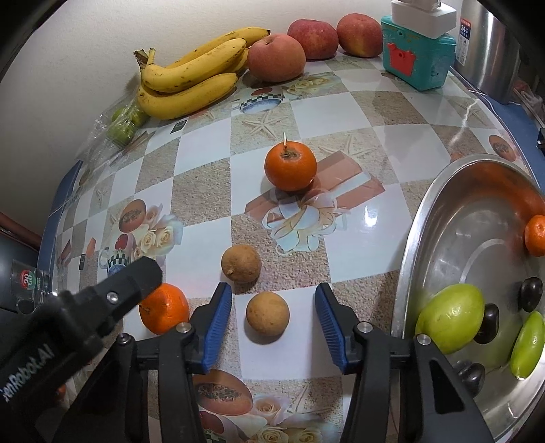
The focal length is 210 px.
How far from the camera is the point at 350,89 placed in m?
0.17

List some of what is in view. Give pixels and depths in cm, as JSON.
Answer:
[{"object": "glossy checked tablecloth", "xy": [204, 191], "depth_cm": 17.6}, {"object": "shiny steel bowl", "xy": [422, 239], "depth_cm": 9.0}, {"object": "stemmed tangerine", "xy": [290, 166], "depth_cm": 12.7}]

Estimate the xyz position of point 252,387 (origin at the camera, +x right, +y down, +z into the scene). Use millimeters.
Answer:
(-13, 103, 113)

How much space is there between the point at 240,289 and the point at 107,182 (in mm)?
285

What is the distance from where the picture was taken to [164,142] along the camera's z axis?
223 mm

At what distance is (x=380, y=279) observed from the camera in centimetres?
11.6

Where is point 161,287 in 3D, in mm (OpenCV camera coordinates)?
(-77, 37, 128)

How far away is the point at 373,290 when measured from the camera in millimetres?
116

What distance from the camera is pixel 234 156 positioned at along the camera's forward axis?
0.18m

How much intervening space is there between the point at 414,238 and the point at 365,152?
8.8 cm

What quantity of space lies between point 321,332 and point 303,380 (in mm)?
35

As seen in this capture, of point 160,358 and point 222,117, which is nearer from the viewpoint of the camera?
point 160,358

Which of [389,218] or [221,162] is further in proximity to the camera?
[221,162]

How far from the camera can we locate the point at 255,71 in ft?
0.64

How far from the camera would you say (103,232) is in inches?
8.25

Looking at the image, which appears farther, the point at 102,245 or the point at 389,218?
the point at 102,245

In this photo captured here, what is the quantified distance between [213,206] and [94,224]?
21.7 cm

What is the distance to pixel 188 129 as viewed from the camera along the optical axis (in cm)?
21.6
